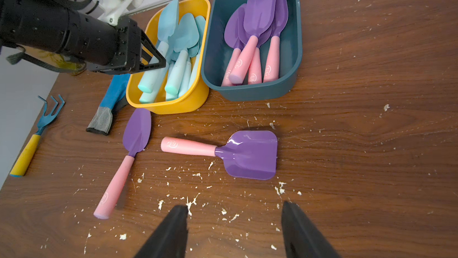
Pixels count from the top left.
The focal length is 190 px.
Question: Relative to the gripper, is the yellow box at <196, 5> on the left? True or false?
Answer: True

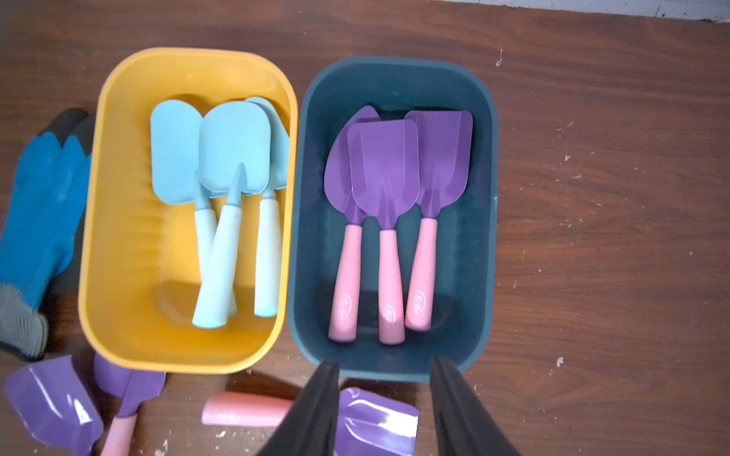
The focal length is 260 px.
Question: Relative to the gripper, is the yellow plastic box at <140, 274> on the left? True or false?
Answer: True

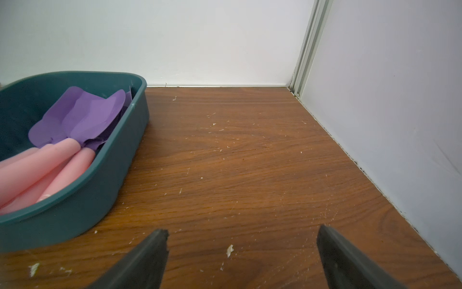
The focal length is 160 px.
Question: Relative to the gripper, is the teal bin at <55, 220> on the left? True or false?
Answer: True

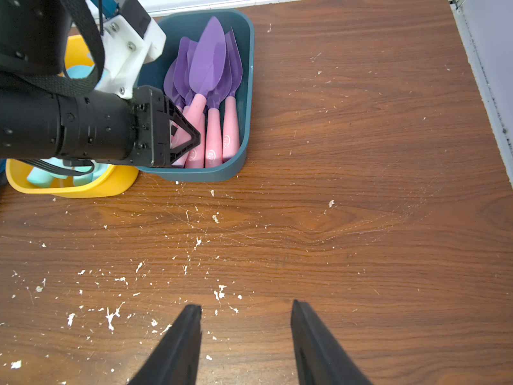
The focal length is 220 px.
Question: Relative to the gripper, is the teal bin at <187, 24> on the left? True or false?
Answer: True

